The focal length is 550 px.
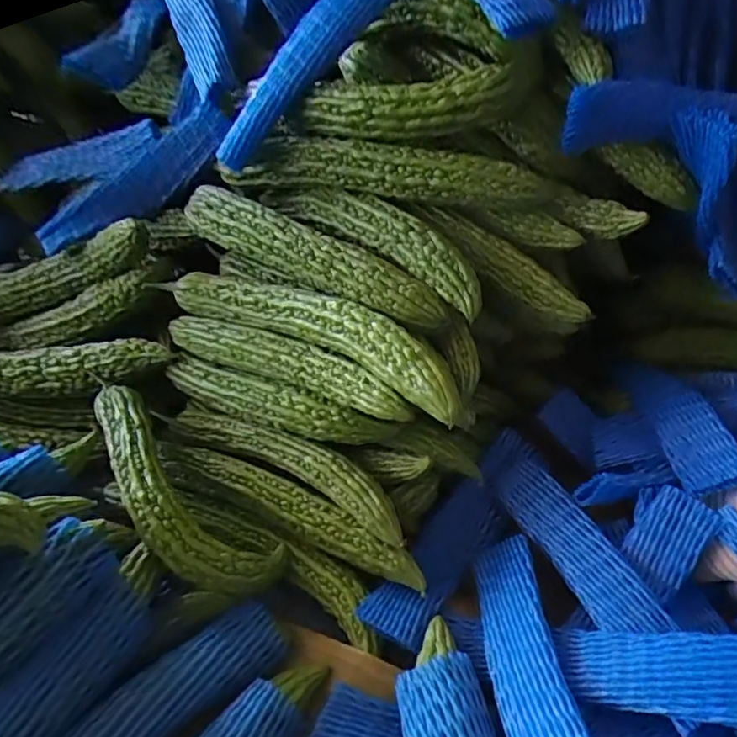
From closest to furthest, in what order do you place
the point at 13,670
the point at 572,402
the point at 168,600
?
the point at 13,670, the point at 168,600, the point at 572,402

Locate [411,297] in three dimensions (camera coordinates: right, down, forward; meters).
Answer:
(0.037, -0.057, 0.457)

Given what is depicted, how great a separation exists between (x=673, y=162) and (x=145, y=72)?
56.2 cm

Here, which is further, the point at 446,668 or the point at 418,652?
the point at 418,652

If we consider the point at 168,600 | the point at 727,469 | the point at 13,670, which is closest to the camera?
the point at 13,670

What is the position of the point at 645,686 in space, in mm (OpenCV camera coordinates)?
(181, 208, 331)

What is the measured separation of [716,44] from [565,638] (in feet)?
1.699

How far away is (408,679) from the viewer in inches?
14.34

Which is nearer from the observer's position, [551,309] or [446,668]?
[446,668]

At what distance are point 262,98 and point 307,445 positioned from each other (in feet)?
0.990

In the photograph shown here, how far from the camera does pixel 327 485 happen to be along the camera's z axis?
0.468 meters

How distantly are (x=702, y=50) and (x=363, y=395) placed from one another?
0.424 metres

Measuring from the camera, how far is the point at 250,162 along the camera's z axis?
546 mm

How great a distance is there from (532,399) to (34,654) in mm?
490

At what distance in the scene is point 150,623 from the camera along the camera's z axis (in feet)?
1.350

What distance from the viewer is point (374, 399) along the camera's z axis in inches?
16.88

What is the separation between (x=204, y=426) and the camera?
53.8 centimetres

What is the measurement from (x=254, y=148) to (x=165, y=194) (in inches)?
5.34

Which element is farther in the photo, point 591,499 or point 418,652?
point 591,499

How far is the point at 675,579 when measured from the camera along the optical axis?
409 mm

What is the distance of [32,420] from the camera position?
0.622 meters

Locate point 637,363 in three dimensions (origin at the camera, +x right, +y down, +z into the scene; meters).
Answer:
(0.289, -0.005, 0.570)

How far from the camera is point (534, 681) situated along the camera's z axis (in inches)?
13.66
